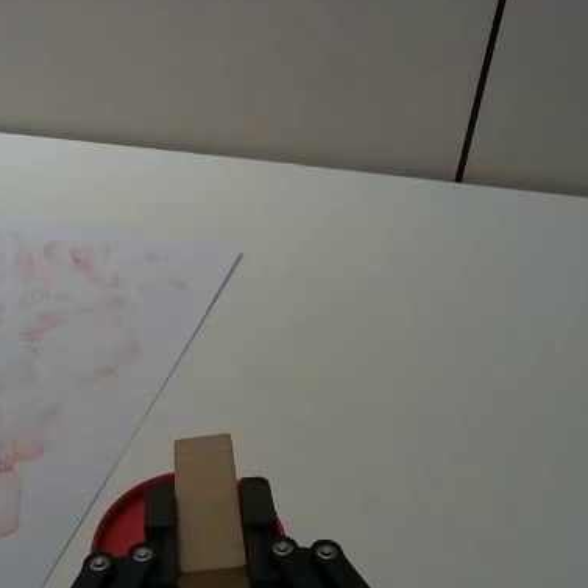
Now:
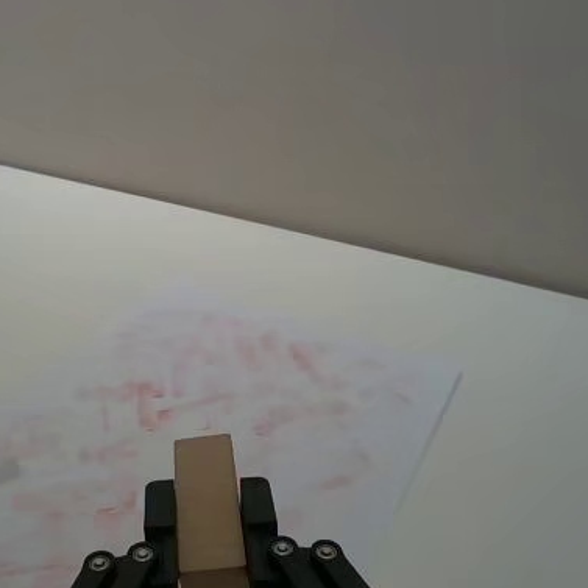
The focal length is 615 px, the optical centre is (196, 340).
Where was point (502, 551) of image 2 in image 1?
[261, 411]
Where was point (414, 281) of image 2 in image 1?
[206, 175]
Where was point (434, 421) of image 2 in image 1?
[209, 303]
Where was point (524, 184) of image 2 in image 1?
[300, 64]
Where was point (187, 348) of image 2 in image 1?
out of view
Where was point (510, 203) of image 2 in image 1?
[291, 85]
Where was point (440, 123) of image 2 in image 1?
[211, 8]
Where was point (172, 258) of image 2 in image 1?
out of view
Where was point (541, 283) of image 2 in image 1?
[332, 164]
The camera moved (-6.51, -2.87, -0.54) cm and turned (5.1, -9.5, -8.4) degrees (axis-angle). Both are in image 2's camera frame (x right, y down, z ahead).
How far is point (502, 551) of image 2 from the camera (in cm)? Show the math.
Match in image 1: (261, 411)
Lens distortion: small
Corrected for the turn = (261, 411) rotated by (-5.1, 9.5, 8.4) degrees = (353, 487)
Parallax in x = 353 − 502 = -149 px
Pixels from centre = 353 − 196 = 157 px
Depth = (focal length × move right − pixels from centre × move ahead) / parallax = (615 × (-6.51) − 157 × (-0.54)) / (-149) = (-4003.65 − (-84.78)) / (-149) = -3918.87 / (-149) = 26.3 cm
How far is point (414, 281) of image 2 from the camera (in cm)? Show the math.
Match in image 1: (206, 175)
Lens distortion: small
Corrected for the turn = (206, 175) rotated by (-5.1, 9.5, 8.4) degrees = (328, 240)
Parallax in x = 328 − 414 = -86 px
Pixels from centre = 328 − 196 = 132 px
Depth = (focal length × move right − pixels from centre × move ahead) / parallax = (615 × (-6.51) − 132 × (-0.54)) / (-86) = (-4003.65 − (-71.28)) / (-86) = -3932.37 / (-86) = 45.7 cm
